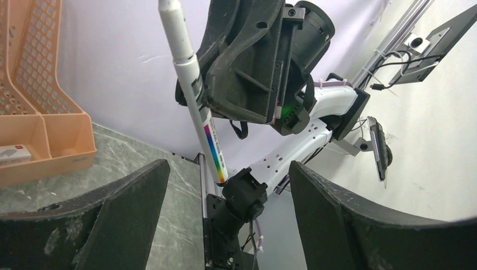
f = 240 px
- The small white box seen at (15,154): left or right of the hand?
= left
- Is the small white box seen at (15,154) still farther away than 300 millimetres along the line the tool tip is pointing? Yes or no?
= no
